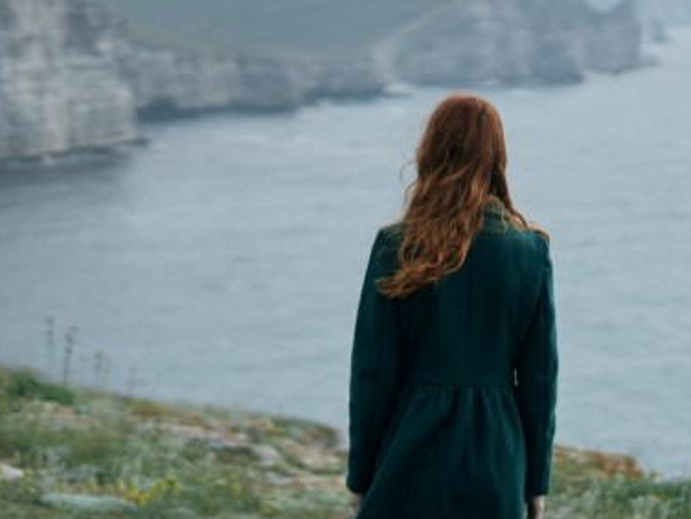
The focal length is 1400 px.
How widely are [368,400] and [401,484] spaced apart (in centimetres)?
37

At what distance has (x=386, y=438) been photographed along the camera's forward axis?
582cm

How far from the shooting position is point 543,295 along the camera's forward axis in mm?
5743

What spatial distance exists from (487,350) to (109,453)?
10263 mm

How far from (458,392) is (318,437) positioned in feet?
55.7

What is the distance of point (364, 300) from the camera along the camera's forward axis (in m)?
5.79

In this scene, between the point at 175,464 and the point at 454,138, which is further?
the point at 175,464

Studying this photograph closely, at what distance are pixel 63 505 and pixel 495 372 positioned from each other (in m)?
7.66

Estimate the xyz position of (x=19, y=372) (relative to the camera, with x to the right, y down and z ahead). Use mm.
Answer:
(-5421, 1894, 23690)

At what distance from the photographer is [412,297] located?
5684mm

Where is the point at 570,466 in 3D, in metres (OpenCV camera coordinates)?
(2.89, 2.66, 17.73)

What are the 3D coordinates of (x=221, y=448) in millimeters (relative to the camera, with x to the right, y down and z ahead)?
(-1564, 2391, 17783)

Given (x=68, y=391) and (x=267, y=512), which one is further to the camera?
(x=68, y=391)

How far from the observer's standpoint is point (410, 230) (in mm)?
5642

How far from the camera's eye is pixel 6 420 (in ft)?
53.4

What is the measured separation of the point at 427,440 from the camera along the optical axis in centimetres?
566

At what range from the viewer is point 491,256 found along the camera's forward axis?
5674 millimetres

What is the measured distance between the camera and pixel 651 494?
15.2 meters

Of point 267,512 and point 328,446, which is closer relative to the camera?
point 267,512

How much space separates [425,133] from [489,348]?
3.05 feet

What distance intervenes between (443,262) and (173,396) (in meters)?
43.2

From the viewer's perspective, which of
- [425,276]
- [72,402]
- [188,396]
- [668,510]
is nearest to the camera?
[425,276]

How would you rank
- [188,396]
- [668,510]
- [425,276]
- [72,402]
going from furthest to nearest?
[188,396] → [72,402] → [668,510] → [425,276]
